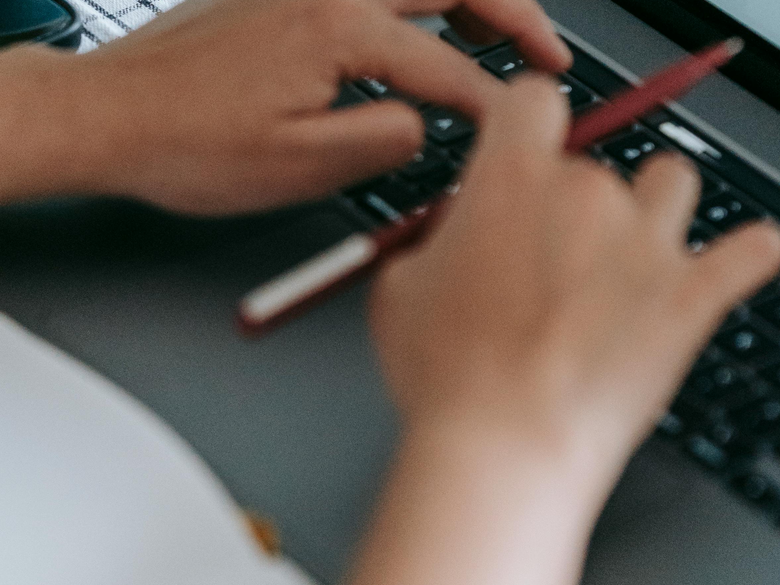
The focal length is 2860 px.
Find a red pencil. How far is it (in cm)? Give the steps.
Position in the image: (425, 215)
Opposite edges: (238, 323), (743, 45)
Size in pixels = √((743 − 238)² + (323 − 45)²) = 576 px
Real size ≈ 15.1 cm
Distance from the camera = focal length × real size / size in pixels = 2860 × 15.1 / 576 = 75.0 cm
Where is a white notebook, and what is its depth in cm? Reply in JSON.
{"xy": [64, 565], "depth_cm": 71.7}
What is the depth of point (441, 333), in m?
0.715
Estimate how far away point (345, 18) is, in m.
0.800
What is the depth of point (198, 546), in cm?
72.2
